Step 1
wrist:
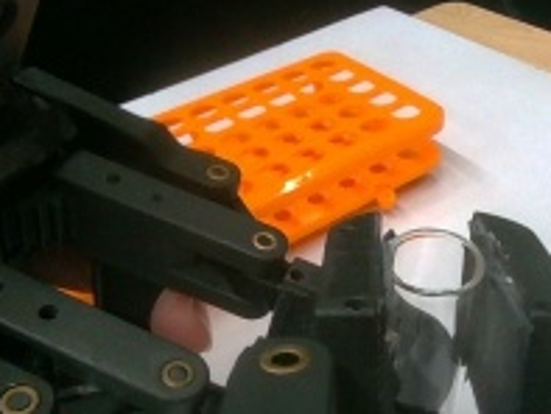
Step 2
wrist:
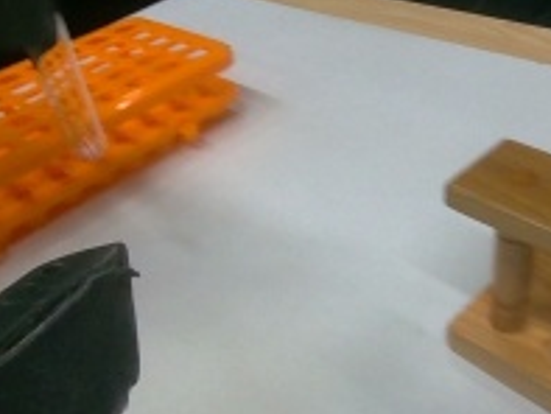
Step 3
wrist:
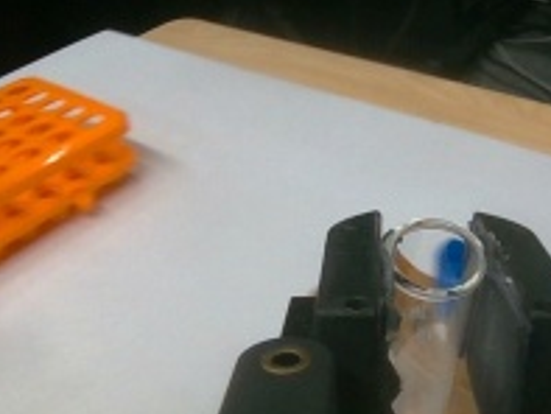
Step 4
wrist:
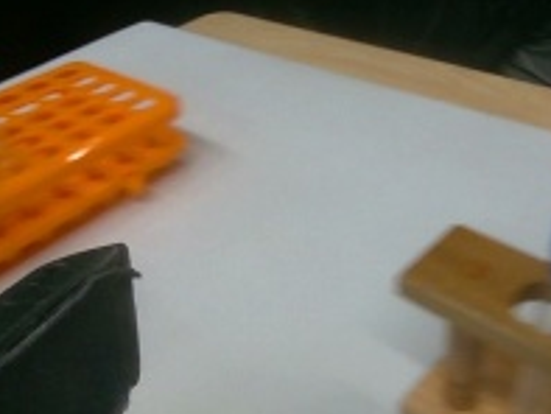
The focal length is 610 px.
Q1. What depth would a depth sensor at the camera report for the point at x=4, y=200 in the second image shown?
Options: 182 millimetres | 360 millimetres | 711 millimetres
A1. 360 millimetres

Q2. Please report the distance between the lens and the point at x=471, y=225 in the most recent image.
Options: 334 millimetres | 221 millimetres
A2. 334 millimetres

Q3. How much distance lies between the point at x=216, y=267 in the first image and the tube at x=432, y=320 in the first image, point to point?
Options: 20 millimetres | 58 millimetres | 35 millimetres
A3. 58 millimetres

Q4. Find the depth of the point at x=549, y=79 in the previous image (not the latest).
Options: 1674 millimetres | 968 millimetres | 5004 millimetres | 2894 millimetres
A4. 1674 millimetres

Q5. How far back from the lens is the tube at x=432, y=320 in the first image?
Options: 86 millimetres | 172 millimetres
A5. 86 millimetres

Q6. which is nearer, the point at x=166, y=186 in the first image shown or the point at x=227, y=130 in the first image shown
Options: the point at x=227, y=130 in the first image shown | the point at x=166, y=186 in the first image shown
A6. the point at x=166, y=186 in the first image shown

